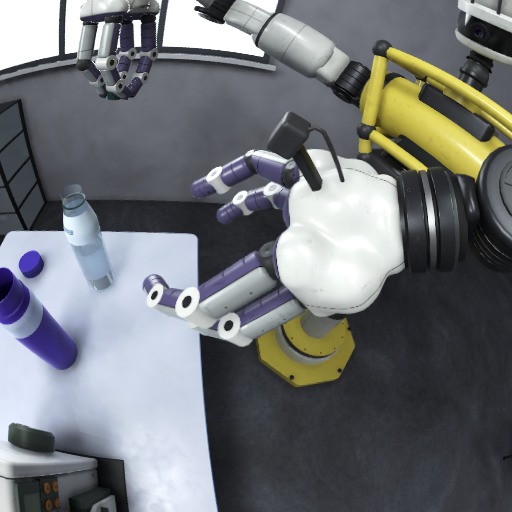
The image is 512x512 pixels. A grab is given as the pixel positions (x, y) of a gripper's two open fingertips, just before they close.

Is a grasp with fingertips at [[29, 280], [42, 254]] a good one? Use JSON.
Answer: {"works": true}

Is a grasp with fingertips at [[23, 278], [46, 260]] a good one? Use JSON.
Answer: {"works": true}

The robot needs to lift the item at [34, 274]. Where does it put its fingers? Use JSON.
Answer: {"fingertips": [[19, 276], [45, 256]]}

